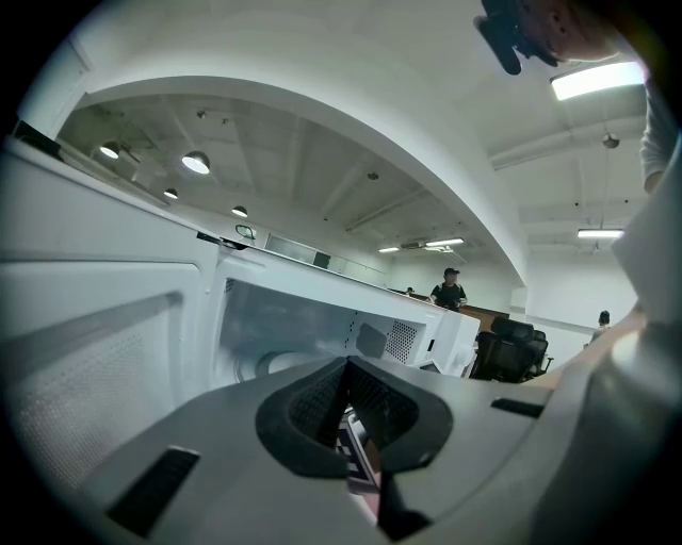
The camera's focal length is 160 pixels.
- Work out how far pixel [420, 141] is from the camera's viewpoint. I need it in m.
= 1.114
- Work out how far pixel [353, 137] is from the camera's viewpoint. I need it in m.
= 1.049
- Work out how far pixel [331, 252] is from the camera's viewpoint. I need it in m.
= 5.382
